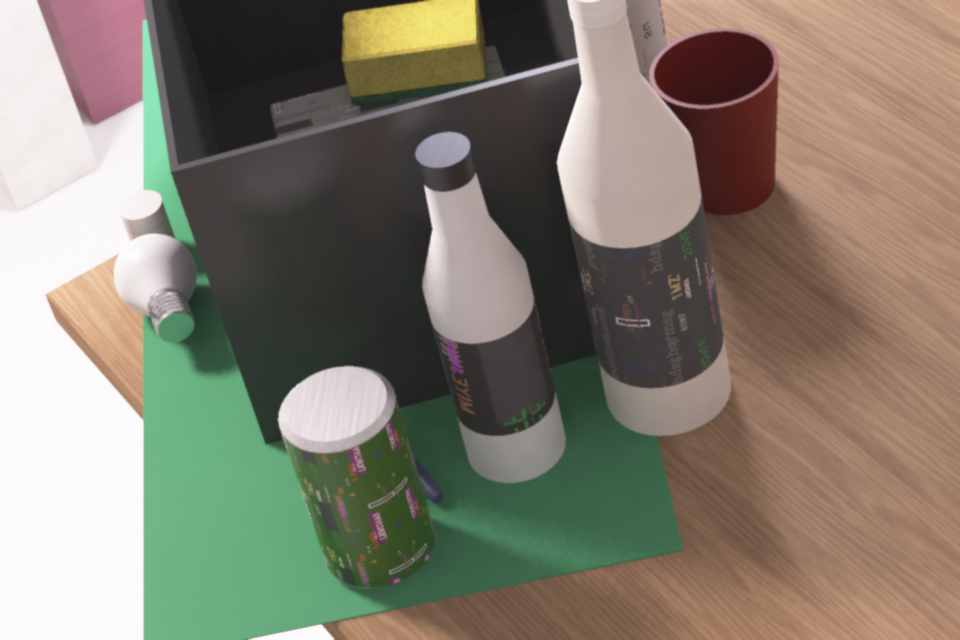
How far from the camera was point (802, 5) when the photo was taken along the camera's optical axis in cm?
173.1

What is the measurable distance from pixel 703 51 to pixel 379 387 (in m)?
0.372

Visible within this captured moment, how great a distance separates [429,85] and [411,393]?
257 millimetres

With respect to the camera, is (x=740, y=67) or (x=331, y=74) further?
(x=331, y=74)

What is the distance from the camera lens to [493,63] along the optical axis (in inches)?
65.77

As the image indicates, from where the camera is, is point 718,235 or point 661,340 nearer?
point 661,340

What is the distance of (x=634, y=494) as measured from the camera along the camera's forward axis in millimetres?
1411

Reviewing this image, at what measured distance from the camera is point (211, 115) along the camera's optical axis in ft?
5.751

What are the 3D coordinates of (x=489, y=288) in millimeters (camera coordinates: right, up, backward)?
(5, 17, -1340)

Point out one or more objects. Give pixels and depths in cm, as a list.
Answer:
- cup [729,127]: 151.7 cm
- bottle [640,237]: 133.6 cm

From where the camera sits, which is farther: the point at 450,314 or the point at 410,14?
the point at 410,14

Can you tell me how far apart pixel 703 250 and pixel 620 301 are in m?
0.055

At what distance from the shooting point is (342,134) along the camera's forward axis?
1.358m

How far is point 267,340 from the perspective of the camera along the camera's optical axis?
1.445 meters

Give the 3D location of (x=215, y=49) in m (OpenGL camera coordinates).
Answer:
(-0.191, 0.196, -1.753)

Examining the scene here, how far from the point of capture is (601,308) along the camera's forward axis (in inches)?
54.64

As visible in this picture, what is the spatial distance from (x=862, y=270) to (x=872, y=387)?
104 mm

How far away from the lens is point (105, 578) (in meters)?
2.695
